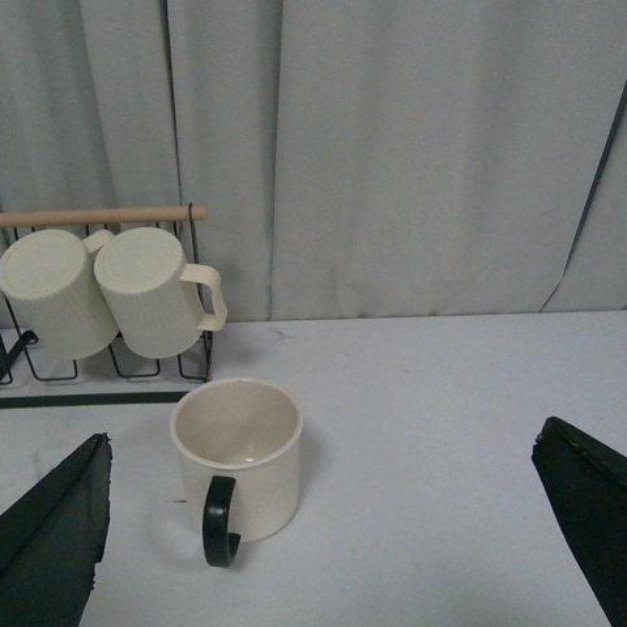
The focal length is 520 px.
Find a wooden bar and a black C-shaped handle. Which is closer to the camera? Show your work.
Wooden bar: at (77, 218), depth ≈ 48.3 cm
Black C-shaped handle: at (217, 517), depth ≈ 31.8 cm
Compare the depths: 31.8 < 48.3
Answer: black C-shaped handle
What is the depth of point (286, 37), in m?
0.444
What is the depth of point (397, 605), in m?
0.333
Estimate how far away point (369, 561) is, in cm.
36.2
